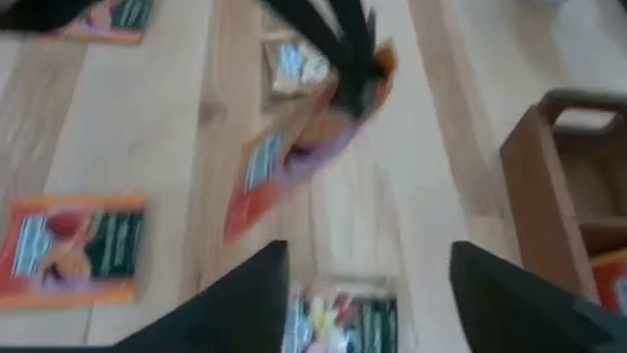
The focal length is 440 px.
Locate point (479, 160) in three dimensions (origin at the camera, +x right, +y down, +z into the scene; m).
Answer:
(0.119, -0.011, 0.308)

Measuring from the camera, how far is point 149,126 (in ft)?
0.987

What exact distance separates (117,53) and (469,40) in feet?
0.947

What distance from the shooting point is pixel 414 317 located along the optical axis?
0.802 ft

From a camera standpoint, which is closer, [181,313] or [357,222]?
[181,313]

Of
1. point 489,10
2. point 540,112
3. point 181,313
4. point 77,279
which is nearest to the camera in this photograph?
point 181,313

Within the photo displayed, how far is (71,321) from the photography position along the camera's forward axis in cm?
23.0

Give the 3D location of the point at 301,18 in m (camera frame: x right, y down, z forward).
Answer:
(-0.003, -0.042, 0.117)

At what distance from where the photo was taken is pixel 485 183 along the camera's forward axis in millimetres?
298

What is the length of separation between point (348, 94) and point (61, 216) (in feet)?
0.686

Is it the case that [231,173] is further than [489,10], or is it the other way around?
[489,10]

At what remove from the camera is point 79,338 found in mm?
226

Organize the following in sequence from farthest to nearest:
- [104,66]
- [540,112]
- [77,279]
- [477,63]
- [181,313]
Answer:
[477,63] → [104,66] → [540,112] → [77,279] → [181,313]

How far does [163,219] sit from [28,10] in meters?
0.147

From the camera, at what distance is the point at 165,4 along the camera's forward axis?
36.9 cm

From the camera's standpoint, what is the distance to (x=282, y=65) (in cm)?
33.5

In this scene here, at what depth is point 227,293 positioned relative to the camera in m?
0.076

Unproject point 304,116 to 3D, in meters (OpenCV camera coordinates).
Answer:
(-0.003, -0.019, 0.137)

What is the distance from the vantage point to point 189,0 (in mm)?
374

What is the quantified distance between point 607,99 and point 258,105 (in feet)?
0.745

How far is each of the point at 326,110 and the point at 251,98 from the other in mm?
200

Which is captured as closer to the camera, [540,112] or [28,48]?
[540,112]

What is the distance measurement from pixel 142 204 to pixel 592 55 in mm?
393
